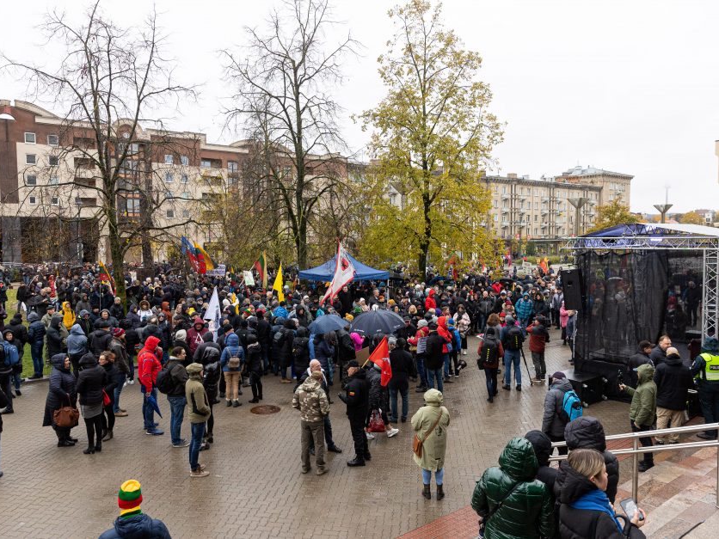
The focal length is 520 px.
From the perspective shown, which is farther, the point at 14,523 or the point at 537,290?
the point at 537,290

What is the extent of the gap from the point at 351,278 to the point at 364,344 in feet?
13.4

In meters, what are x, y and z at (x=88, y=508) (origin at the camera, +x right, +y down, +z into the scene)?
(-3.81, 3.35, 7.29)

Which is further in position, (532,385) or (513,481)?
(532,385)

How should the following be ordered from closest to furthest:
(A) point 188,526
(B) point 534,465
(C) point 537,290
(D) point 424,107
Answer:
(B) point 534,465
(A) point 188,526
(C) point 537,290
(D) point 424,107

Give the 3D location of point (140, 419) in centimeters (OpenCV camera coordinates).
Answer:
(-471, 321, 1119)

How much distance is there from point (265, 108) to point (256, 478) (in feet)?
61.7

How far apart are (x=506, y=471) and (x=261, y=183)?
22031 mm

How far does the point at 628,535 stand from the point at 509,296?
1711cm

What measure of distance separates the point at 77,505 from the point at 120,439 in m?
2.66

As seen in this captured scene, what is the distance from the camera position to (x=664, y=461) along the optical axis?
830 centimetres

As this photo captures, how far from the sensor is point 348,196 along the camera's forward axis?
25011mm

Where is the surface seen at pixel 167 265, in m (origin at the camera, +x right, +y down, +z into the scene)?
(-12.88, -0.29, 34.88)

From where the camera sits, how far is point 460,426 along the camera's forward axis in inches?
415

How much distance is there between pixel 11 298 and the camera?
101ft

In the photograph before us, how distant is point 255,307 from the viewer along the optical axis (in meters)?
16.4

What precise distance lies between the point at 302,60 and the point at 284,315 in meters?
14.0

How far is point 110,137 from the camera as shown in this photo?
1848 cm

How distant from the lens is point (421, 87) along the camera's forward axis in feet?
82.3

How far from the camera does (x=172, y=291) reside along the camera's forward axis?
22.7 metres

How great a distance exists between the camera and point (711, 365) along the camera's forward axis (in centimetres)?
876

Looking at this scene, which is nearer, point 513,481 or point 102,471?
point 513,481

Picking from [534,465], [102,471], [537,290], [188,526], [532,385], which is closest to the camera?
[534,465]
